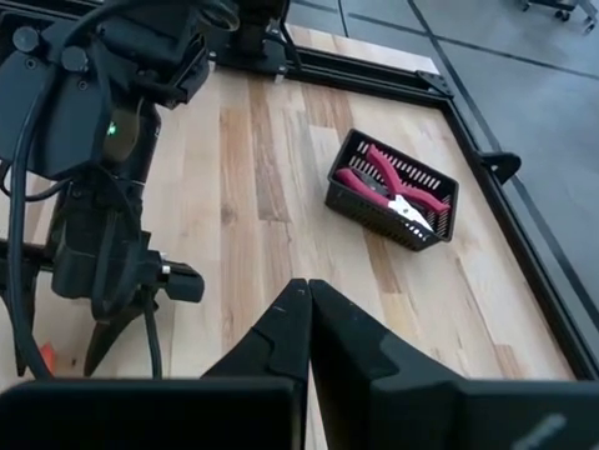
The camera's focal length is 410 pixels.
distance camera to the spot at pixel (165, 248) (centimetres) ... 40
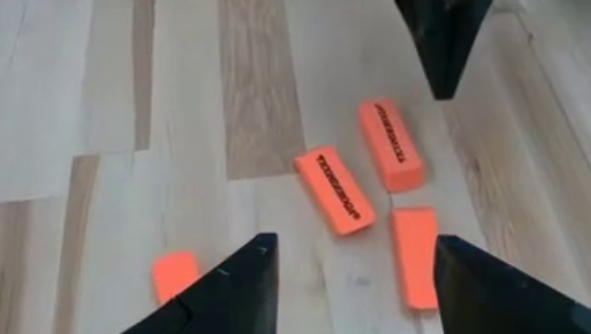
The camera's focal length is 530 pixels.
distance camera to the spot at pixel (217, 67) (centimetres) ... 34
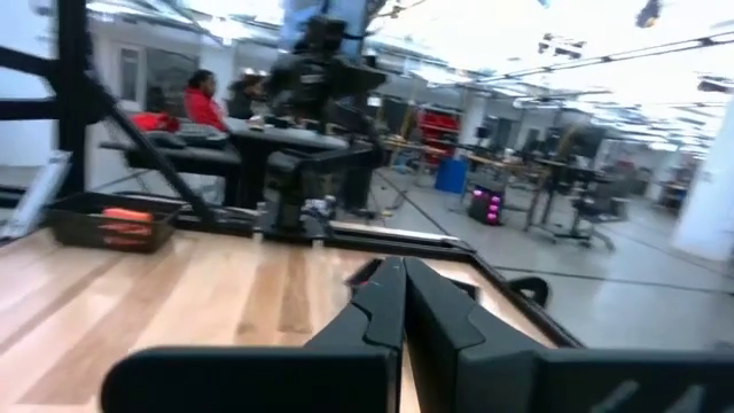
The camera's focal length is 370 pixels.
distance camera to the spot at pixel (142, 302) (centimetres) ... 42
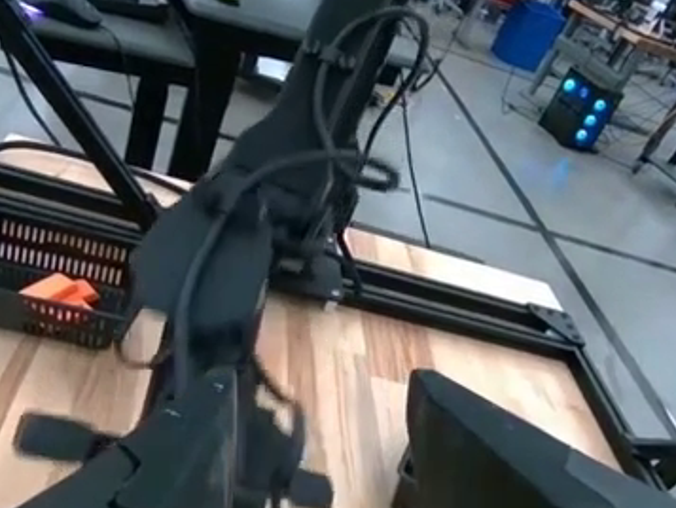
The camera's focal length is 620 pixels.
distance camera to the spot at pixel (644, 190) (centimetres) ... 482
